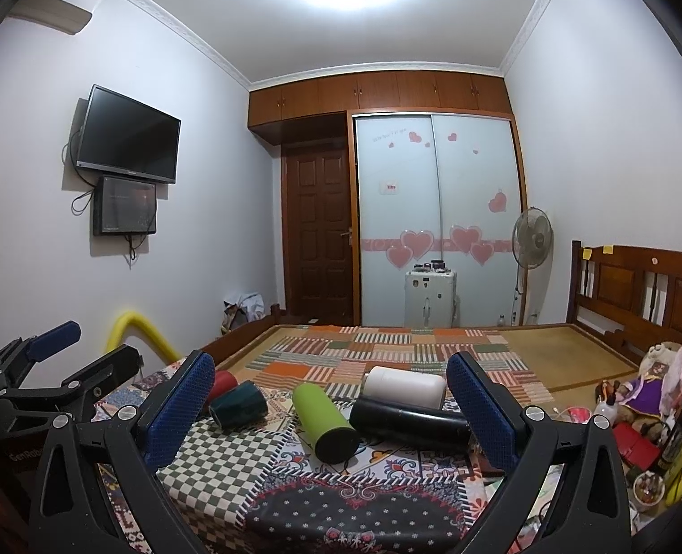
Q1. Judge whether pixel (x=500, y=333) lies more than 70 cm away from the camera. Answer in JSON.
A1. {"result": true}

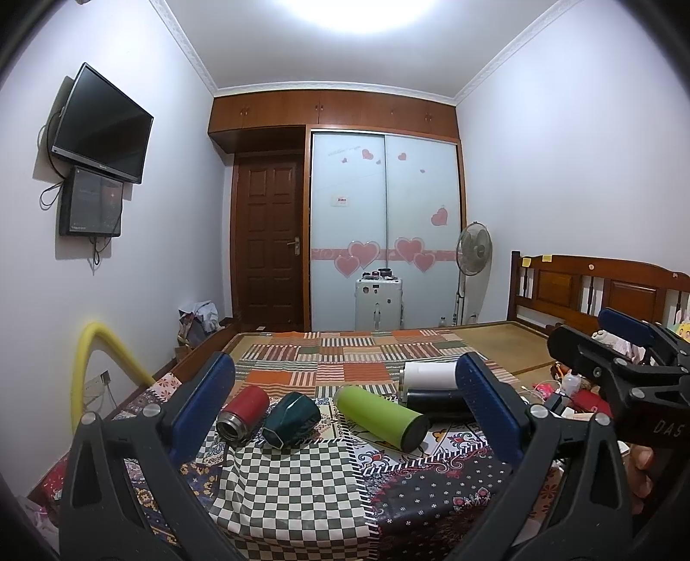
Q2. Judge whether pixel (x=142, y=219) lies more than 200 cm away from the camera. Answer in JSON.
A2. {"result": false}

